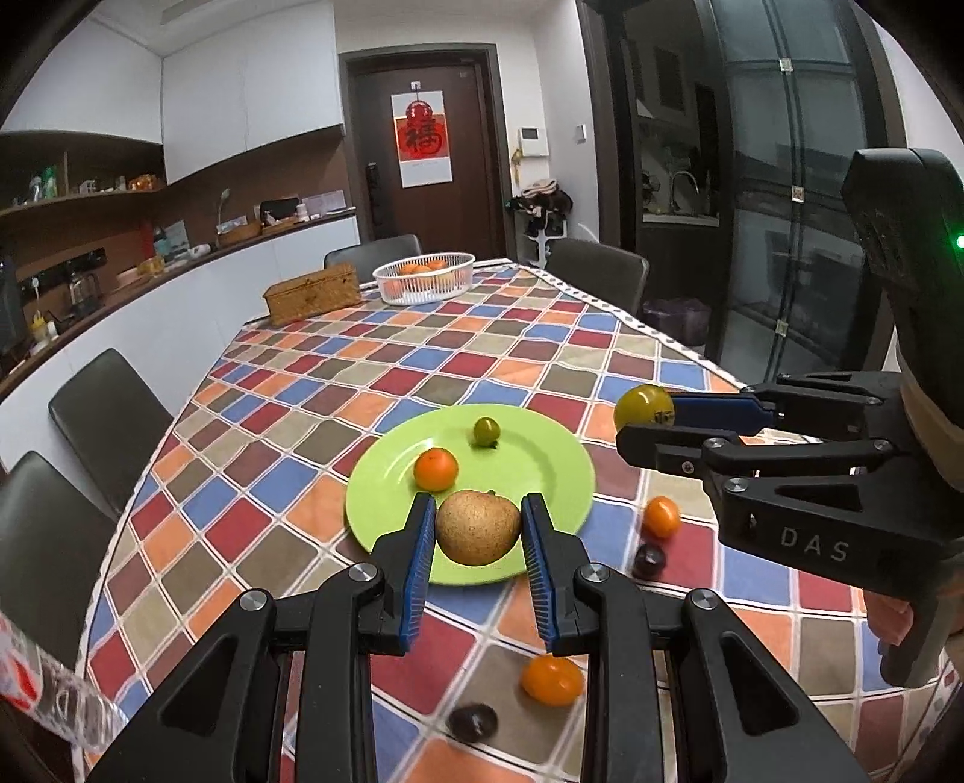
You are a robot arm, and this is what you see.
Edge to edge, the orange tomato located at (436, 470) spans 4.0 cm.
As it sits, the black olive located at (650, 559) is 2.1 cm tall.
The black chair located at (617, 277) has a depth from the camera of 71.4 cm.
